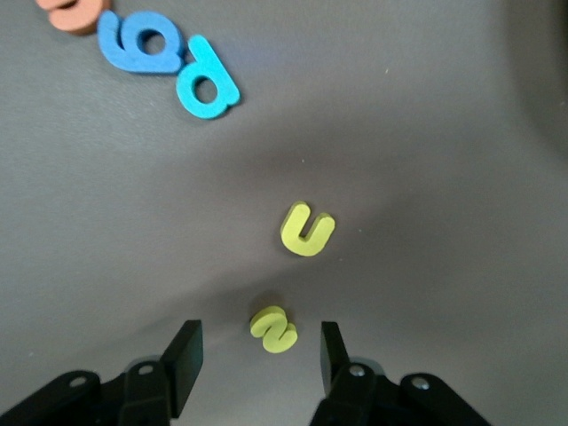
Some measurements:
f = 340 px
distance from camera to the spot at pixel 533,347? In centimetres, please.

21.3 centimetres.

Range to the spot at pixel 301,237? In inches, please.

7.0 inches.

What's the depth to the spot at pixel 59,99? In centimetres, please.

15.4 centimetres.

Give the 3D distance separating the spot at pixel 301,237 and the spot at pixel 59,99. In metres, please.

0.130 metres.

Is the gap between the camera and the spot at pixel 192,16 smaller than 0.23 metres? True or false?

True.

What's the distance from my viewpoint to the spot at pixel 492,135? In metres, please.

0.177 metres.

